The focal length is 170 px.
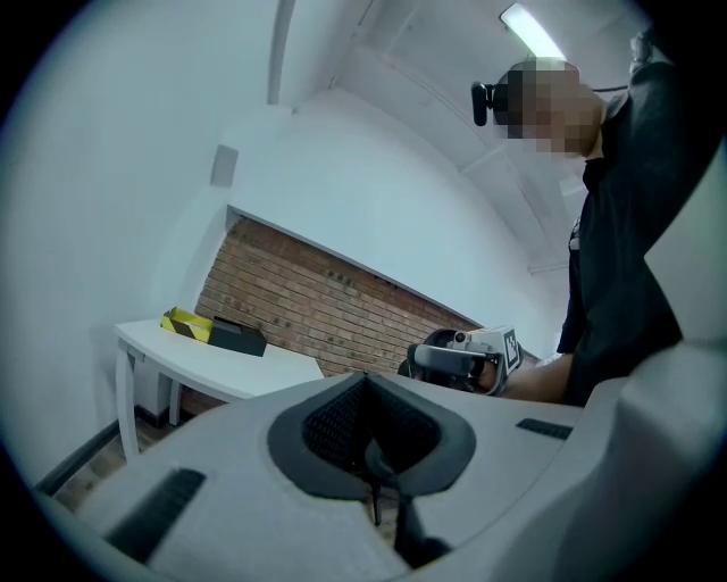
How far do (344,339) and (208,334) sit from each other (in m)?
0.792

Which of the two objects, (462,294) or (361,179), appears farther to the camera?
(462,294)

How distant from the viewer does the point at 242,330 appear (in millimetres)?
718

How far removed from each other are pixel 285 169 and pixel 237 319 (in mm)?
992

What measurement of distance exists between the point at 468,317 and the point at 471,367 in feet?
5.002

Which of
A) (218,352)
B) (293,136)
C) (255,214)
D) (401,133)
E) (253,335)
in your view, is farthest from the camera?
(401,133)

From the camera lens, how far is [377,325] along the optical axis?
124.4 cm

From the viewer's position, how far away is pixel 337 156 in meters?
1.084

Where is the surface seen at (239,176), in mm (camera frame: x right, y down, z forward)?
(-715, -648, 750)

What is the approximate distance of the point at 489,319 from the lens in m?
1.610

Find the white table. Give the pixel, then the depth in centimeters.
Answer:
(227,370), 44.9 centimeters

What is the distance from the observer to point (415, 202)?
1.322 m

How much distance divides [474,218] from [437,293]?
1.130 metres

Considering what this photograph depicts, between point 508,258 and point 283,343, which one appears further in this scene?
point 508,258

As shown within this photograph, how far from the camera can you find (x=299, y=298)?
1048mm

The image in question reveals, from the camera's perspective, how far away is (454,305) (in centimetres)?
138.9

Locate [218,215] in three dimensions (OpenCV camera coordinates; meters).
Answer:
(-0.813, -0.417, 0.748)

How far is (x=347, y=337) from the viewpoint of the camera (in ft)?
3.757
